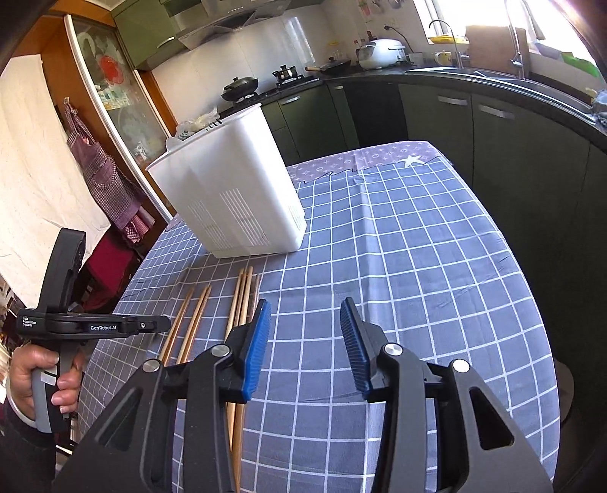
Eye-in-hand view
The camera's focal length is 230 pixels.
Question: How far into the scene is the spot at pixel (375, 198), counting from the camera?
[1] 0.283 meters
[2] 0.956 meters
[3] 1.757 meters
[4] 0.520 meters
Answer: 1

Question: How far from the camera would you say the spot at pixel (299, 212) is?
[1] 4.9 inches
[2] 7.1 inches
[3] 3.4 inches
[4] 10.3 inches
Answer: 4

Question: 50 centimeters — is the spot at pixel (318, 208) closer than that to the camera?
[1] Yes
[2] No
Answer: 1

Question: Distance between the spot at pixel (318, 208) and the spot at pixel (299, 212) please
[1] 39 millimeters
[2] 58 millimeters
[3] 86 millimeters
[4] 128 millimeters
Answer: 2

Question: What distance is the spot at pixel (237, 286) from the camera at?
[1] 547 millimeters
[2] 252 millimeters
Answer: 2

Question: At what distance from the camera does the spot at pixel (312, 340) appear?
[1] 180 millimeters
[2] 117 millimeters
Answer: 1

